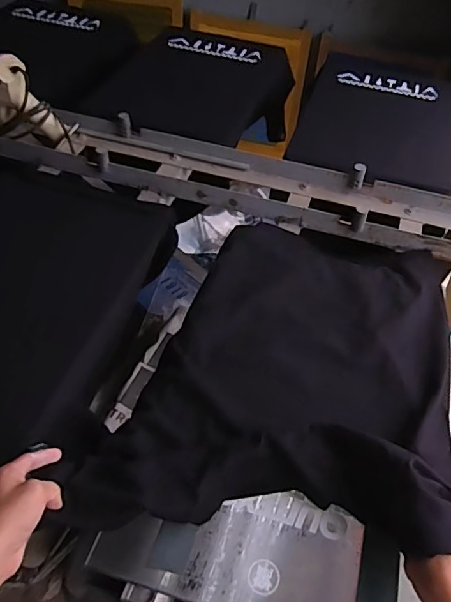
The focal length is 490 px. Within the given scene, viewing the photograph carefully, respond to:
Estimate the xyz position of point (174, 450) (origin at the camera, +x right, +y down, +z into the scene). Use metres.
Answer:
(-0.065, 0.199, 0.664)

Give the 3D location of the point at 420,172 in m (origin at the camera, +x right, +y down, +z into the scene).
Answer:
(0.492, -0.325, 1.197)

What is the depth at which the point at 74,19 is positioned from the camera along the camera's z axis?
5.801ft

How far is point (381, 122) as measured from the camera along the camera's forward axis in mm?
1346

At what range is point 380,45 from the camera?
223.1cm

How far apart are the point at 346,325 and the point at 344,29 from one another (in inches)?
75.41

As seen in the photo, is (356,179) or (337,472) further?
(356,179)

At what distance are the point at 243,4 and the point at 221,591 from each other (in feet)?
7.77

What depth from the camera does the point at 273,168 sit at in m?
1.16

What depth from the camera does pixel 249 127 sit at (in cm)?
172.6

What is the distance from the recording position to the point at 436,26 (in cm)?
210.8

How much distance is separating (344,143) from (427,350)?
0.70 meters

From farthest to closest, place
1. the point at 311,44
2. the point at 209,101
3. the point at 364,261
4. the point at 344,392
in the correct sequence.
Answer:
the point at 311,44 > the point at 209,101 > the point at 364,261 > the point at 344,392

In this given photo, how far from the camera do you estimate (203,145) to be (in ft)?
3.95

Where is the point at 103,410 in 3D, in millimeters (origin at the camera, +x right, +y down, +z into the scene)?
(-319, 289, 1336)

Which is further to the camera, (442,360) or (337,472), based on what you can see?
(442,360)

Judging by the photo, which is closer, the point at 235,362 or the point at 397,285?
the point at 235,362

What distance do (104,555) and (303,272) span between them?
0.67 meters

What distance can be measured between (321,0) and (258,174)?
150.8 centimetres

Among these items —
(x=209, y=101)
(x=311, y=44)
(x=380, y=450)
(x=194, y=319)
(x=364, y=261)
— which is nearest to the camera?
(x=380, y=450)

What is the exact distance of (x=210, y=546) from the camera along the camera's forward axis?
39.43 inches

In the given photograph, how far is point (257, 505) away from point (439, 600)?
602 mm

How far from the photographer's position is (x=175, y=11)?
94.64 inches
